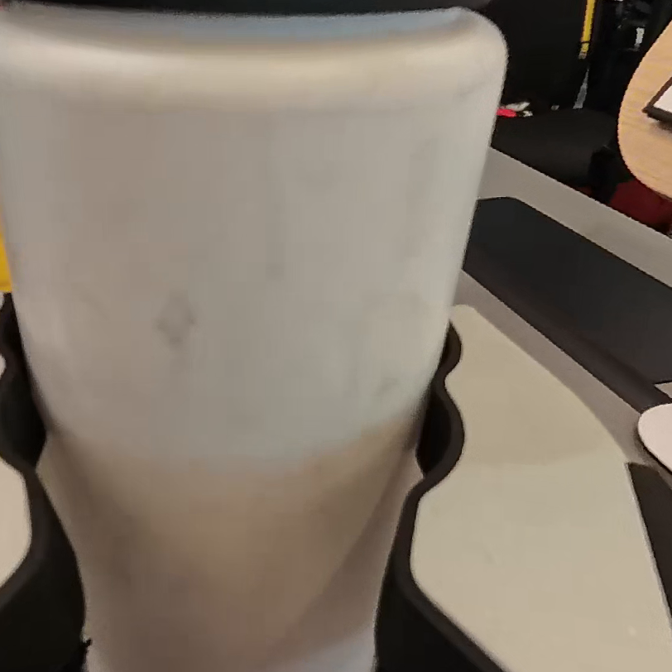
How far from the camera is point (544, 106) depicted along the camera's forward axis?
6.221 feet

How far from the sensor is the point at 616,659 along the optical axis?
2.69 inches

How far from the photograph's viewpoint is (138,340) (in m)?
0.079

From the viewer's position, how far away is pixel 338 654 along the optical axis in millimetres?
120

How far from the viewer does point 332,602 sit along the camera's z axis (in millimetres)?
111

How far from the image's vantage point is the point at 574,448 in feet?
0.314
